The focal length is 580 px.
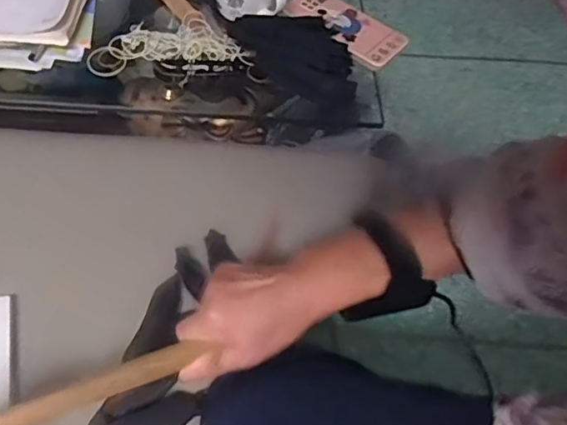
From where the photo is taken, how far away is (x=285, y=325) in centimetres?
45.2

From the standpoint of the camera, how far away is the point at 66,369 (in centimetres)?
52.7

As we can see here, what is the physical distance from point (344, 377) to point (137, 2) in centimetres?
97.9

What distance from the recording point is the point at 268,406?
1.690ft

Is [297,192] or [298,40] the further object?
[298,40]

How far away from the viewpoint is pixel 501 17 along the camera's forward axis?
1.618m

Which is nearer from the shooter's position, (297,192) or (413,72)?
(297,192)

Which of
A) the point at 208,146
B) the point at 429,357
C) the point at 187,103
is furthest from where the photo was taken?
the point at 429,357

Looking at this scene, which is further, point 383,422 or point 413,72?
point 413,72

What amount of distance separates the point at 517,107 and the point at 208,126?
843 millimetres

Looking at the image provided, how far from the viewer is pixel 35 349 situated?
0.525 meters

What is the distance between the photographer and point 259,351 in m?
0.456

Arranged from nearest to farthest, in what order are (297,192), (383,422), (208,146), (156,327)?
(383,422), (156,327), (297,192), (208,146)

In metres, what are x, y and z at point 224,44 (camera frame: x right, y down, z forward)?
(-0.076, -0.213, 0.720)

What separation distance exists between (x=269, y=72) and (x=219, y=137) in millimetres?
178

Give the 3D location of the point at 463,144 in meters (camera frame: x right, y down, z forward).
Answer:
(0.371, -0.147, 1.291)

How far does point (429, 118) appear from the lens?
1339mm

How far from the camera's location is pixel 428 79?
4.691 ft

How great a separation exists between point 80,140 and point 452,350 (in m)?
0.683

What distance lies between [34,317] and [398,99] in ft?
3.315

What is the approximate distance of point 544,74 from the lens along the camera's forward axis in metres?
1.478

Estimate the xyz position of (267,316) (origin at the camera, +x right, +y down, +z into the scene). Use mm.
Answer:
(-14, 78, 450)

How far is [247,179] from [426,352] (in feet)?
1.710
